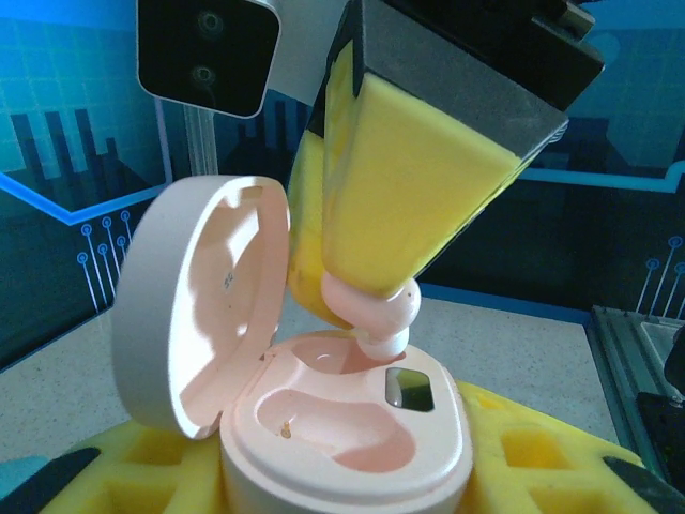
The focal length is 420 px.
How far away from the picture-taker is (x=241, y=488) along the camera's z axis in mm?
54

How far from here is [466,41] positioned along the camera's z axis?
0.111 metres

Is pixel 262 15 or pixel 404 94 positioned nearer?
pixel 404 94

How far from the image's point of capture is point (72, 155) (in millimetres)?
584

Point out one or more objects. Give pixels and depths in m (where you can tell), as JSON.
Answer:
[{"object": "small dark window", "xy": [407, 388]}, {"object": "pale pink plastic earbud", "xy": [370, 316], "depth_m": 0.081}, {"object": "pale pink pebble-shaped charging case", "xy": [353, 450], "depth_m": 0.062}]

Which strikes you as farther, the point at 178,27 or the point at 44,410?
the point at 44,410

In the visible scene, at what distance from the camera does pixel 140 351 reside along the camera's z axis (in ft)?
0.160

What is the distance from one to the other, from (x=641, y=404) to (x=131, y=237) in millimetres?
763

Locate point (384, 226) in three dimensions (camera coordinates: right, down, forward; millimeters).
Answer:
(8, -5, 77)

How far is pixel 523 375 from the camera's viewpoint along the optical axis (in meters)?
0.521

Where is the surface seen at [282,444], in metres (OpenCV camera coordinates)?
(-0.008, 0.025, 0.056)

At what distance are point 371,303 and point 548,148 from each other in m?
0.635

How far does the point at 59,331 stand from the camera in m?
0.608

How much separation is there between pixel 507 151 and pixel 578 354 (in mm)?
582

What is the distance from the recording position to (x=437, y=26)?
10.9 centimetres

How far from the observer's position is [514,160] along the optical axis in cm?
7.8

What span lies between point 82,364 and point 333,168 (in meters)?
0.576

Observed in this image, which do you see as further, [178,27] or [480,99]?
[178,27]
